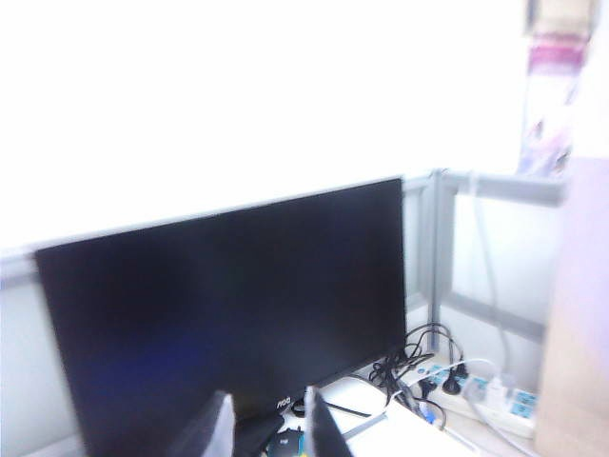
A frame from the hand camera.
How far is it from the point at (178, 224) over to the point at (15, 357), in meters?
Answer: Taking depth into account, the point at (178, 224) and the point at (15, 357) are 0.274m apart.
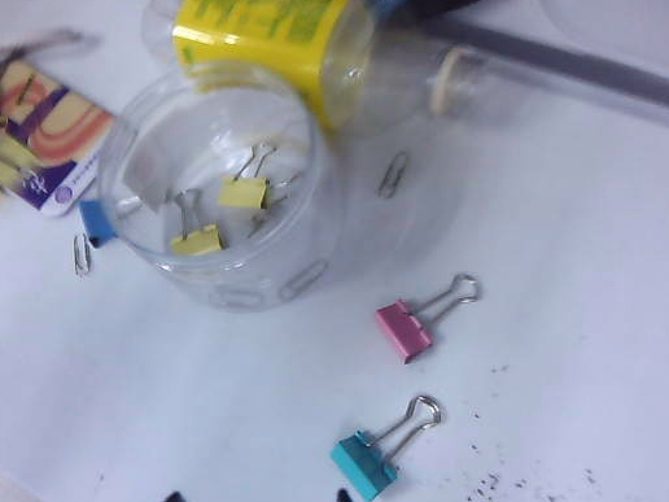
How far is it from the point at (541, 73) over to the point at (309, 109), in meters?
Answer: Taking depth into account, the point at (541, 73) and the point at (309, 109) are 0.126m apart.
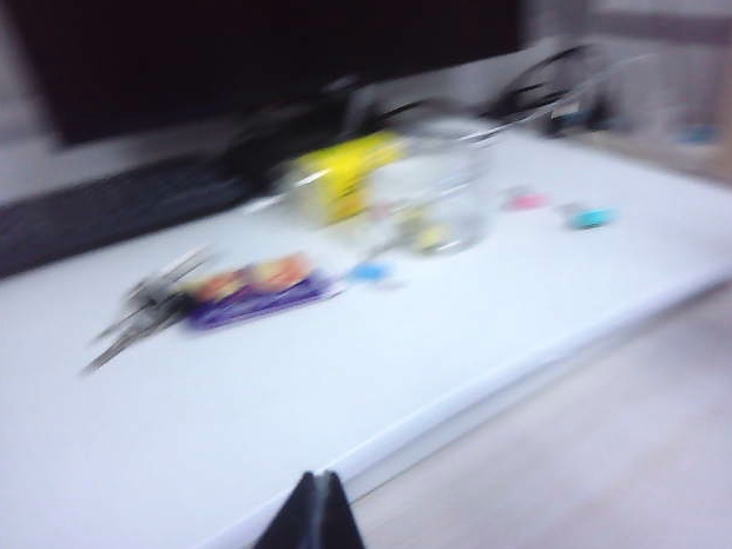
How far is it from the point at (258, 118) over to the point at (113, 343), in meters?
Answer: Taking depth into account, the point at (258, 118) and the point at (113, 343) are 0.357m apart.
